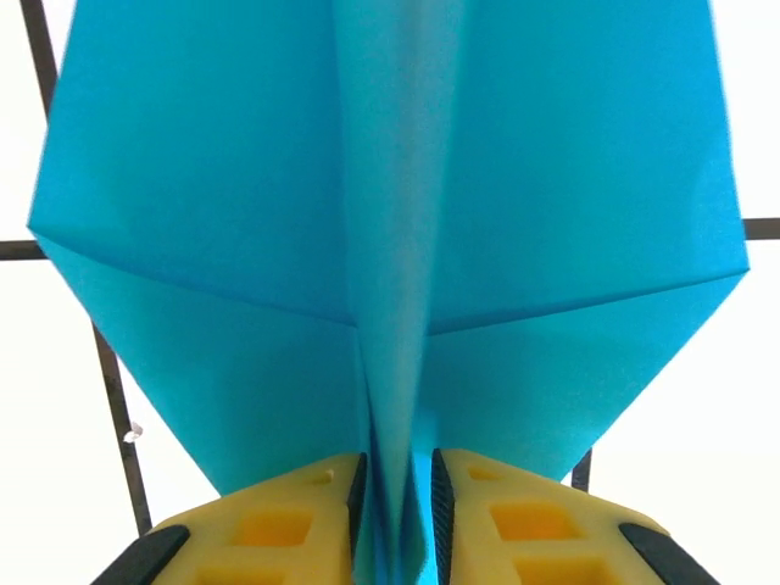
> Tell me whether the hand should shift up or down, as the wrist camera sees it, to point at the creased teal sheet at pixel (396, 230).
up
